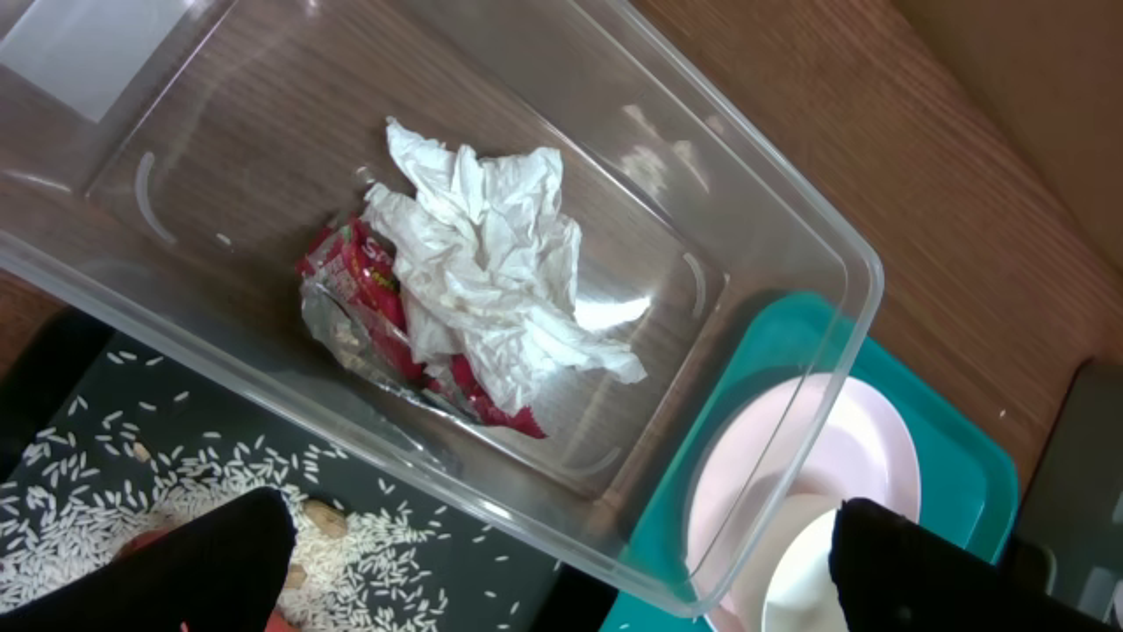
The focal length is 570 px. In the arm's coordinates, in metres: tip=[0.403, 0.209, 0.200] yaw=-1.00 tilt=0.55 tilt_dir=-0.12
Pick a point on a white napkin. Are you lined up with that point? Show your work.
White napkin: at (485, 239)
Spot straight below the gripper: (418, 374)
Gap right in the image ≈ 0.030 m
Gap up in the image ≈ 0.063 m
Image right, in the arm's axes = (cos(yaw), sin(yaw)) = (cos(-1.00), sin(-1.00)) = (0.540, -0.841)
Image up, in the arm's axes = (-sin(yaw), cos(yaw)) = (0.841, 0.540)
Move = gap right · image right + gap up · image up = 0.030 · (0.540, -0.841) + 0.063 · (0.841, 0.540) = (0.069, 0.009) m
Target = tip + move = (0.403, 0.209) + (0.069, 0.009) = (0.472, 0.218) m
Distance to move = √(0.069² + 0.009²) = 0.070 m
Lined up (within 0.02 m)? 0.070 ≥ 0.02, so no
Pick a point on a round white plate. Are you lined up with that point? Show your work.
Round white plate: at (860, 464)
Spot straight below the gripper: (418, 374)
Gap right in the image ≈ 0.303 m
Gap up in the image ≈ -0.077 m
Image right, in the arm's axes = (cos(yaw), sin(yaw)) = (cos(-1.00), sin(-1.00)) = (0.540, -0.841)
Image up, in the arm's axes = (-sin(yaw), cos(yaw)) = (0.841, 0.540)
Move = gap right · image right + gap up · image up = 0.303 · (0.540, -0.841) + (-0.077) · (0.841, 0.540) = (0.099, -0.296) m
Target = tip + move = (0.403, 0.209) + (0.099, -0.296) = (0.502, -0.087) m
Distance to move = √(0.099² + (-0.296)²) = 0.312 m
Lined up (within 0.02 m)? 0.312 ≥ 0.02, so no
